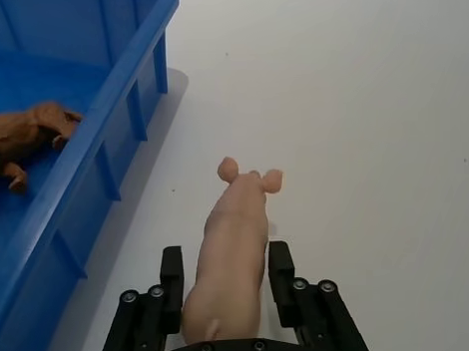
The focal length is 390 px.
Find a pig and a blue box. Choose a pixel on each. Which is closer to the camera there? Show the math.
Pig: pixel (222, 307), depth ≈ 14.5 cm
Blue box: pixel (2, 33), depth ≈ 28.4 cm
Depths: 14.5 < 28.4
Closer to the camera: pig
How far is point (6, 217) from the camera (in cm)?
21.4
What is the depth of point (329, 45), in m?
0.333
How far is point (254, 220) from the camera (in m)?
0.170
